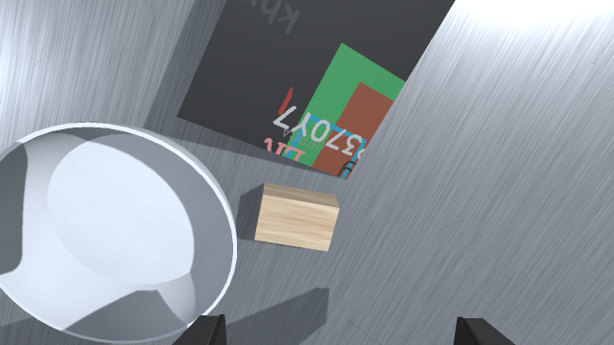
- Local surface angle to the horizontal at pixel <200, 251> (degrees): 0
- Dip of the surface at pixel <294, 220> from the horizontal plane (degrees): 0
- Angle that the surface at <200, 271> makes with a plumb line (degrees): 28
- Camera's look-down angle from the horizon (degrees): 70
